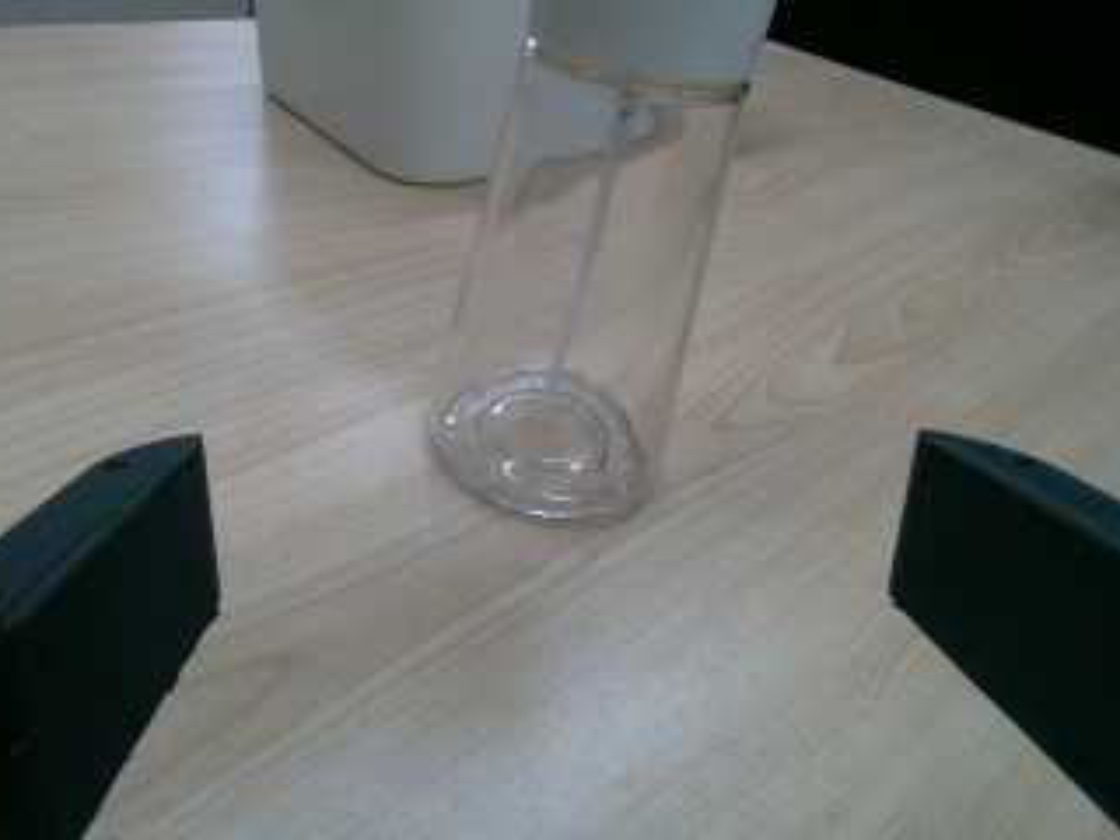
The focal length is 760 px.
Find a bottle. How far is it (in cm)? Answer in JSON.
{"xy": [561, 362], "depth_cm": 16.9}
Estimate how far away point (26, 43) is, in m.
0.42
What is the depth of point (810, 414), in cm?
24.1
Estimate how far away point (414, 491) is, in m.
0.19
